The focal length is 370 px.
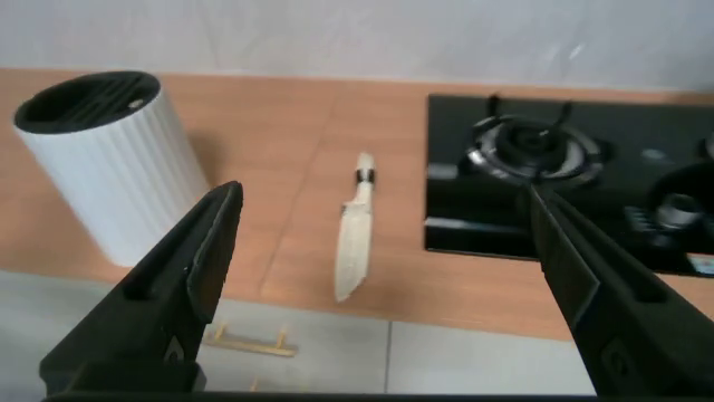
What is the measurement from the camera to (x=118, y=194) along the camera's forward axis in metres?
0.396

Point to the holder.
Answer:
[112,156]

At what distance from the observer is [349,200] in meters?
0.526

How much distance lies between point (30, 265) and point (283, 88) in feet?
1.690

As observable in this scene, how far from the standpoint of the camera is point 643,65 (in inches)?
30.36

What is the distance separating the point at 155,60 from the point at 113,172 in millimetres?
666

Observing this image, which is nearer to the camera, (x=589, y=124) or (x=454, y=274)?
(x=454, y=274)

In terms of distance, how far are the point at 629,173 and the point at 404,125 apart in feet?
1.184

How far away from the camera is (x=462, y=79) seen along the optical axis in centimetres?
83.7

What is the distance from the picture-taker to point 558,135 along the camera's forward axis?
606 mm

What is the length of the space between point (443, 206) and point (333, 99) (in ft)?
1.144

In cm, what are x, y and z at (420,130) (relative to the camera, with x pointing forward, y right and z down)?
(64.9, 11.4, -12.4)

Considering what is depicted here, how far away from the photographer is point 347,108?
2.330 ft

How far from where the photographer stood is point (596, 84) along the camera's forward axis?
0.804 metres

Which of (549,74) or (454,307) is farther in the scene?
(549,74)

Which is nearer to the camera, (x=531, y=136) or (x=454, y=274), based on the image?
(x=454, y=274)

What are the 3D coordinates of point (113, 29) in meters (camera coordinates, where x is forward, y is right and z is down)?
(0.863, -0.579, -0.406)

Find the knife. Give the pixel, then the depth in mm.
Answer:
[355,229], 470 mm

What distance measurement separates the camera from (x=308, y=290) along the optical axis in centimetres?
42.6
